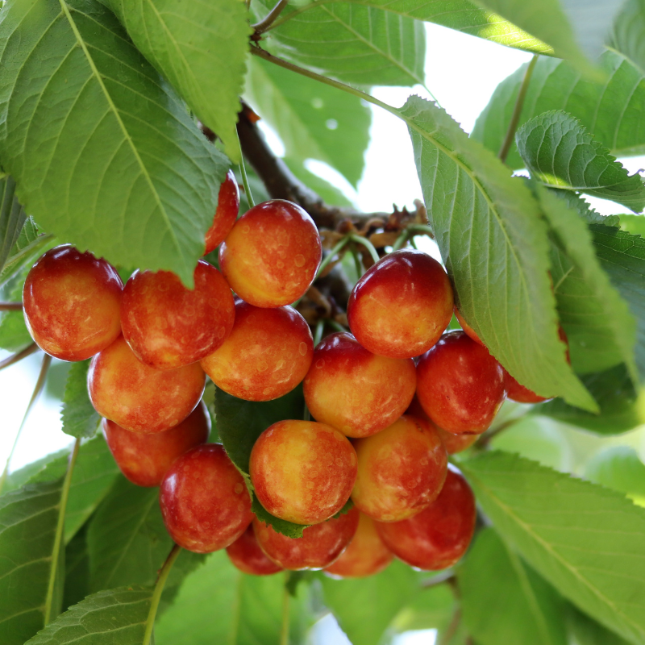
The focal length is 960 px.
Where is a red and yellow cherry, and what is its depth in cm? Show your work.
Location: (142, 390)
Endpoints: (87, 377), (197, 403)
Size in pixels = √((197 − 87)² + (403 − 377)²) = 113 px
True size ≈ 2.4 cm
Depth = focal length × true size ÷ size in pixels = 960 × 2.4 ÷ 113 = 20.4 cm
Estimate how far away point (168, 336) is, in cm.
19.2
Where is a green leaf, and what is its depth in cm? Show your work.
Location: (493, 251)
Endpoints: (418, 97), (572, 404)
Size in pixels = √((572 − 418)² + (404 − 97)²) = 343 px
True size ≈ 6.8 cm
Depth = focal length × true size ÷ size in pixels = 960 × 6.8 ÷ 343 = 19.0 cm
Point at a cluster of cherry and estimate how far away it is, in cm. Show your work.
Location: (265, 363)
Endpoints: (27, 282), (471, 492)
Size in pixels = √((471 − 27)² + (492 − 282)²) = 491 px
True size ≈ 10.6 cm
Depth = focal length × true size ÷ size in pixels = 960 × 10.6 ÷ 491 = 20.7 cm
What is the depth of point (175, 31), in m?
0.18
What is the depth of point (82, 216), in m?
0.18
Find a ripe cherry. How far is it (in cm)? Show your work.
Location: (357, 386)
Endpoints: (308, 372), (409, 401)
Size in pixels = √((409 − 308)² + (401 − 372)²) = 105 px
True size ≈ 2.3 cm
Depth = focal length × true size ÷ size in pixels = 960 × 2.3 ÷ 105 = 21.0 cm
